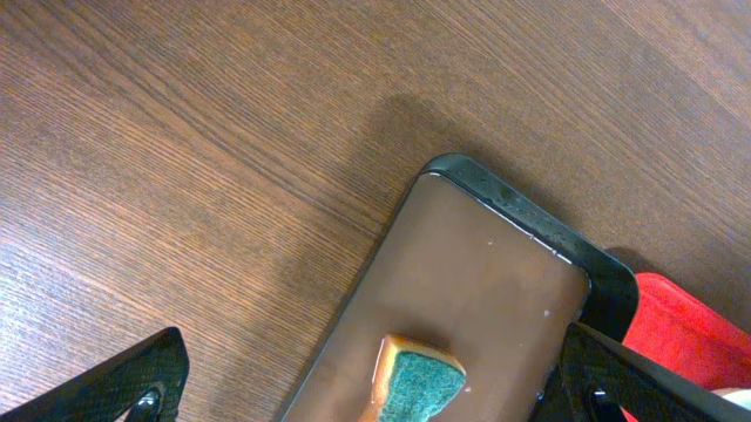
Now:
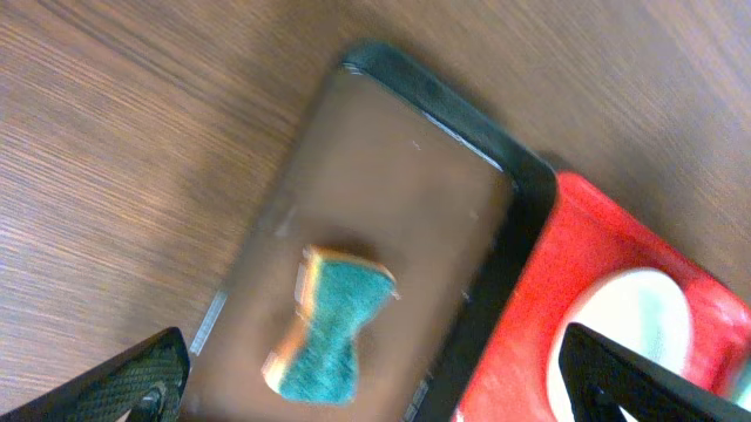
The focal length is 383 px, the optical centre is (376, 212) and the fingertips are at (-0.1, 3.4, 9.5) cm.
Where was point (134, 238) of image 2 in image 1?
[235, 317]
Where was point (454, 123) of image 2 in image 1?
[529, 225]
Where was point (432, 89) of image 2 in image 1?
[507, 194]
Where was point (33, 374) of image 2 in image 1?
out of view
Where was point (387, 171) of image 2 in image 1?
[463, 267]
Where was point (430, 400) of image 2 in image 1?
out of view
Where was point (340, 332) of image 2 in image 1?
out of view
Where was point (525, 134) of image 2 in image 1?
[599, 231]
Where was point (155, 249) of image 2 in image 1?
[251, 328]
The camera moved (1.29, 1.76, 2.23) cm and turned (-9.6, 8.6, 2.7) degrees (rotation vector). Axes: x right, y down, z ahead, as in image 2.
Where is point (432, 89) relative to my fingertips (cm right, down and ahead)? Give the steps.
Same point in image 1: (507, 194)
Lens distortion: small
Corrected for the turn = (507, 194) rotated by (9.6, -8.6, -2.7) degrees = (445, 126)
Shift in y = 126 − 89 = 37 px
Pixels from centre = 126 − 212 = -86 px
Depth = (focal length × move down − pixels from centre × move ahead) / shift = (383 × 1.76 − (-86) × 2.23) / 37 = (674.08 − (-191.78)) / 37 = 865.86 / 37 = 23.4 cm
Right of the camera = (x − centre x) × depth / focal length = (432 − 376) × 23.4 / 383 = 3.4 cm
Down from the camera = (y − centre y) × depth / focal length = (89 − 212) × 23.4 / 383 = -7.5 cm
Offset = (right, down, depth) − fingertips = (3.4, -7.5, 23.4) − (-0.1, 3.4, 9.5) = (3.5, -10.9, 13.9) cm
Is that point where the fingertips would close? no
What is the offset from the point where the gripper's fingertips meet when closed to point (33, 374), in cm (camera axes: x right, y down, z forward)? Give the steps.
Same point in image 1: out of view, so can't triangulate
Depth by eye ≈ 20.2 cm
Right of the camera ≈ -18.4 cm
Down from the camera ≈ 8.7 cm
Offset = (right, down, depth) − fingertips = (-18.4, 8.7, 20.2) − (-0.1, 3.4, 9.5) = (-18.3, 5.3, 10.7) cm
Is that point where the fingertips would close? no
